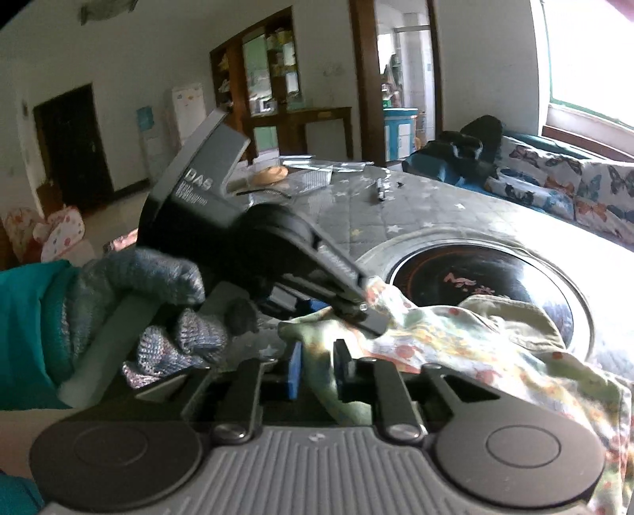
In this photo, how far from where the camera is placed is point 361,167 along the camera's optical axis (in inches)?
28.37

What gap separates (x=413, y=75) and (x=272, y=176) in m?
4.04

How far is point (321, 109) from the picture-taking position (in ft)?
7.97

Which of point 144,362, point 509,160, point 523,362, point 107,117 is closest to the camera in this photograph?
point 144,362

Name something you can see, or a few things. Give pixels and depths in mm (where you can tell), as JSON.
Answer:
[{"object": "clear plastic tray", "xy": [312, 178]}, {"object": "black bag", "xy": [471, 146], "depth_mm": 1310}]

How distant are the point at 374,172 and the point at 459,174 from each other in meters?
0.99

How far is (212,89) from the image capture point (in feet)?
12.77

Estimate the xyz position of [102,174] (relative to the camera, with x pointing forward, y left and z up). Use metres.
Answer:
(3.347, 3.188, 1.481)

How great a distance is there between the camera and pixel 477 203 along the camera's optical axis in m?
0.51

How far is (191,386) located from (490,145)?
6.618 ft

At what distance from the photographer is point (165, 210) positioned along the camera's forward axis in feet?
0.42

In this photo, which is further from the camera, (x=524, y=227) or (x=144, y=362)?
(x=524, y=227)

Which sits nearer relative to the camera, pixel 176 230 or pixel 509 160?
pixel 176 230

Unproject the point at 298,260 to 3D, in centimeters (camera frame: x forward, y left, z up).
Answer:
(15.0, 0.9, 0.7)

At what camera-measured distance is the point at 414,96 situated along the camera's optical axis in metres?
3.54

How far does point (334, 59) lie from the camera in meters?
2.32

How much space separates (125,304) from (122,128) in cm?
471.2

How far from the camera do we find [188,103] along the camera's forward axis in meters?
3.48
